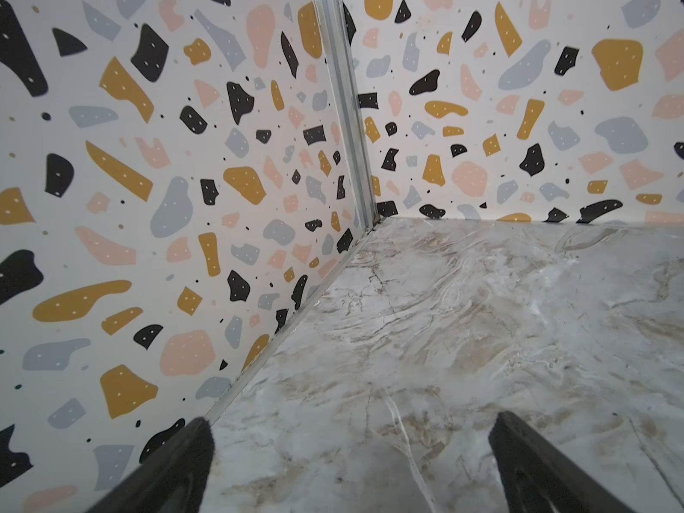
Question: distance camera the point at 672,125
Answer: 34.3cm, roughly.

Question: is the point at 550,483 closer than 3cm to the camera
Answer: no

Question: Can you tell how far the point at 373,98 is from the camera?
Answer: Estimated at 50.8cm.

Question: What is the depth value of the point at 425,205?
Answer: Roughly 55.8cm from the viewpoint.

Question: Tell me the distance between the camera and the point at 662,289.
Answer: 28.3cm from the camera.

